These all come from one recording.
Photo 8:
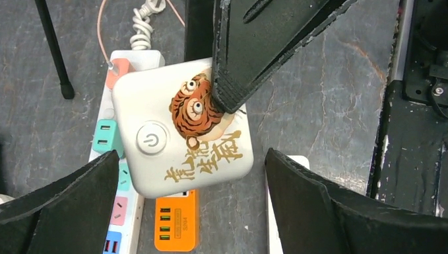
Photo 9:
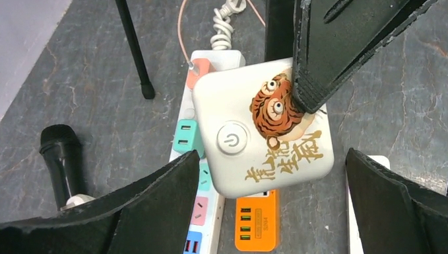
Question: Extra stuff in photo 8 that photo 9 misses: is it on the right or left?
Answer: right

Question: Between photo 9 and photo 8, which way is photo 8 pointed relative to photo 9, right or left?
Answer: right

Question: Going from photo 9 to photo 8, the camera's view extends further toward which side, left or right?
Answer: right

